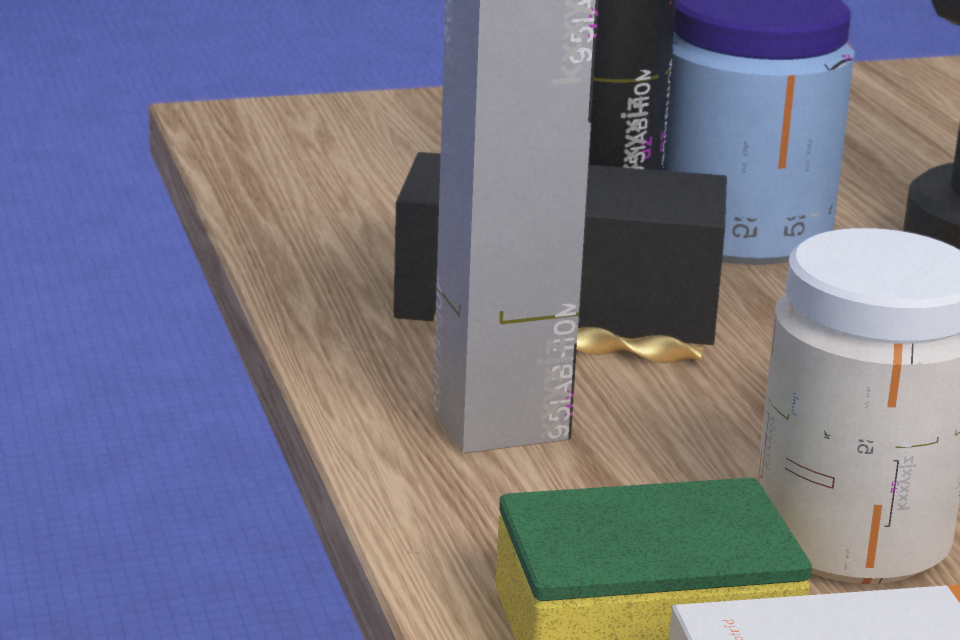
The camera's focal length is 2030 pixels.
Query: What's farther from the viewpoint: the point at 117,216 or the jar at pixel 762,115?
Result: The point at 117,216.
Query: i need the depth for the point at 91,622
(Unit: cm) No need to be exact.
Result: 186 centimetres.
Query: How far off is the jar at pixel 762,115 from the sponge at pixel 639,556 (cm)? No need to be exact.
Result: 32 centimetres.
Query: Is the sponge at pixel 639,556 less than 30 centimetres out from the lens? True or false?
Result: False.
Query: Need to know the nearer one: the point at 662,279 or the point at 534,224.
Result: The point at 534,224.
